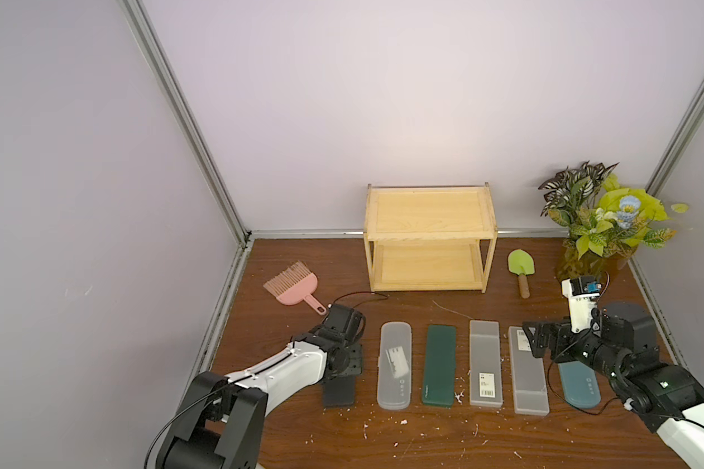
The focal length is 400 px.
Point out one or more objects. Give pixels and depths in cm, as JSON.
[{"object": "dark green pencil case", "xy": [439, 384], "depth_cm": 90.4}, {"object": "frosted pencil case with barcode", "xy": [484, 335], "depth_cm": 98.8}, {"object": "green trowel with wooden handle", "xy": [521, 263], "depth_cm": 115.7}]
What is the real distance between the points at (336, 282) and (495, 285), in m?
0.433
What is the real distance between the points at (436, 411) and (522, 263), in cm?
50.0
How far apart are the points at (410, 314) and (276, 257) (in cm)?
45.5
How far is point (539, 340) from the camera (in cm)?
68.0
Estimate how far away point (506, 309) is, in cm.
105.8
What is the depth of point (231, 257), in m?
1.243
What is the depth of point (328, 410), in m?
0.888
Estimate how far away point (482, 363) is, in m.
0.942
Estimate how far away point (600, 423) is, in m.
0.868
